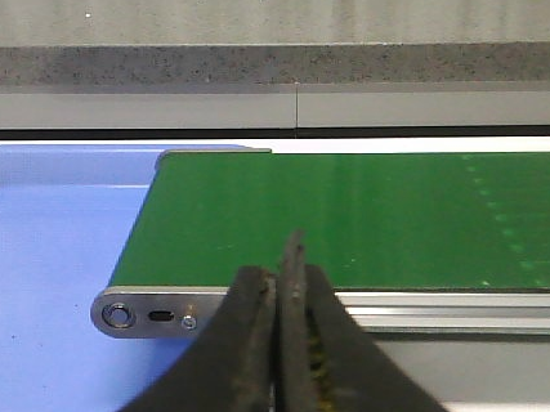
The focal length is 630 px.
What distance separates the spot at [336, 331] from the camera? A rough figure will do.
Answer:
9 cm.
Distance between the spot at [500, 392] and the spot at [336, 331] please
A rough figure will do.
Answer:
27 cm.
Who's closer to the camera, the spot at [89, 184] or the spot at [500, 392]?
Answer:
The spot at [500, 392].
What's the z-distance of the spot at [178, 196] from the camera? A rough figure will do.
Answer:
39 cm.
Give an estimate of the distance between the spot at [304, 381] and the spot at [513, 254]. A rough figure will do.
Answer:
27 cm.
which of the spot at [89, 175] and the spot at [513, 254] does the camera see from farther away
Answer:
The spot at [89, 175].
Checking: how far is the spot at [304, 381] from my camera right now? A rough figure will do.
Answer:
8 cm.
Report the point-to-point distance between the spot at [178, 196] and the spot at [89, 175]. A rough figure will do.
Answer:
18 cm.
